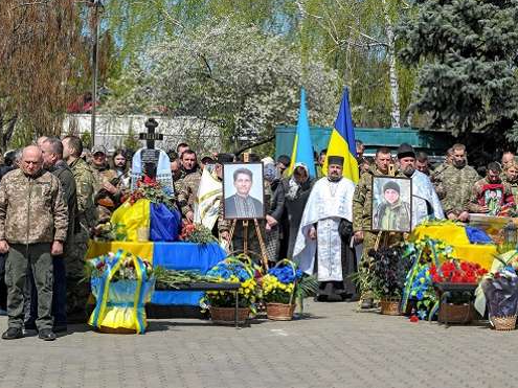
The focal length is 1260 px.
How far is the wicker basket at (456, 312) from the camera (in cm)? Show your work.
Opposite edges: (438, 313), (473, 314)
Actual span ~ 39.2 cm
Span in the image = sqrt((473 - 438)**2 + (314 - 313)**2) = 35 px
Depth = focal length * actual span / span in the image = 1260 * 39.2 / 35 = 1411.2 cm
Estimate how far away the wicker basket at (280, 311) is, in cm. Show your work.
Opposite edges: (266, 311), (294, 312)
Actual span ~ 32.7 cm
Span in the image = sqrt((294 - 266)**2 + (312 - 311)**2) = 28 px
Depth = focal length * actual span / span in the image = 1260 * 32.7 / 28 = 1471.5 cm
